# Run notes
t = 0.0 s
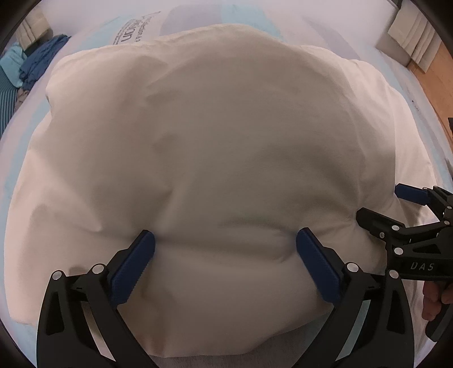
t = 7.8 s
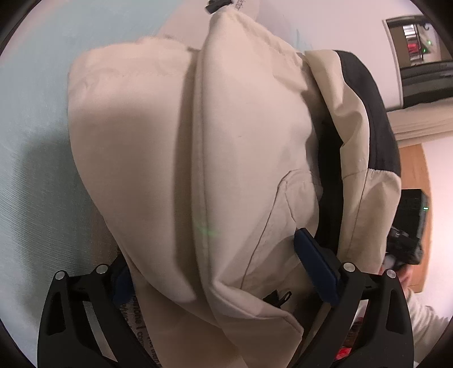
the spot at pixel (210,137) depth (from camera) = 3in
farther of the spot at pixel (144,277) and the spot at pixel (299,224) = the spot at pixel (299,224)
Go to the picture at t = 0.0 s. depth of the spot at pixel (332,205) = 5in
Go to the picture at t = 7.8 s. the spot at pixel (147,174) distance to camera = 3in
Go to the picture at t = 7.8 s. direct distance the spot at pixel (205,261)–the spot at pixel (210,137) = 2in
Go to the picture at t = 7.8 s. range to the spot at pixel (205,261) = 3in
